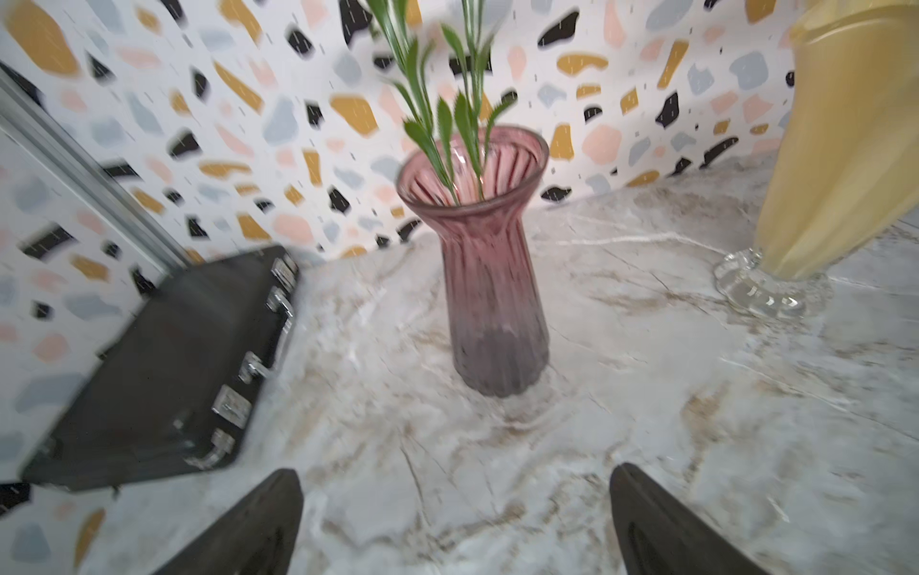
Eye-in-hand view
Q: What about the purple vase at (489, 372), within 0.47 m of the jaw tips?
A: yes
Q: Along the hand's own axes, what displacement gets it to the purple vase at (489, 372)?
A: 0.034 m right, then 0.105 m down, then 0.177 m forward
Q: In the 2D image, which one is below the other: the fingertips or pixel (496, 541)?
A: pixel (496, 541)
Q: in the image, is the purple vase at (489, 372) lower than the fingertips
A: no
